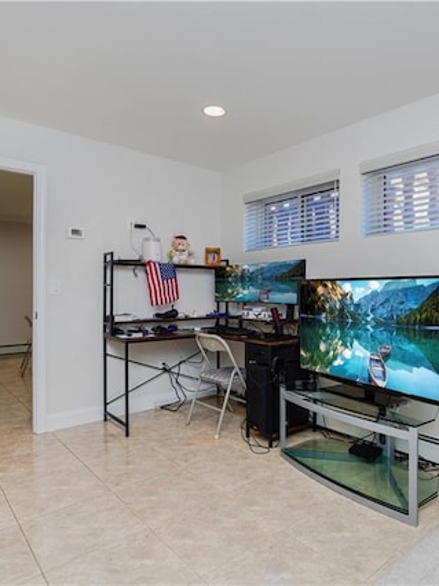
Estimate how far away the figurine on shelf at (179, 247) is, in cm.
383.2
